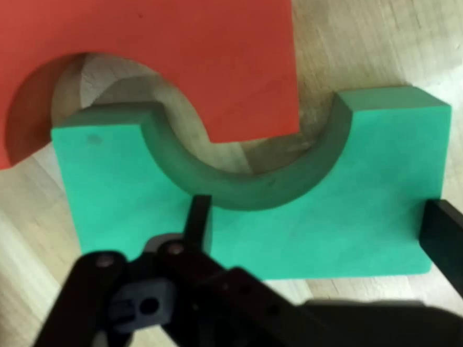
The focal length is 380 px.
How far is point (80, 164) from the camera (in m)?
0.151
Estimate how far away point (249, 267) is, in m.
0.170
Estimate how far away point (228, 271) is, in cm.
9.6
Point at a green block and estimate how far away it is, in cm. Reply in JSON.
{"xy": [318, 219], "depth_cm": 16.1}
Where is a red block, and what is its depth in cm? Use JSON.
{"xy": [3, 32], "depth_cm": 13.5}
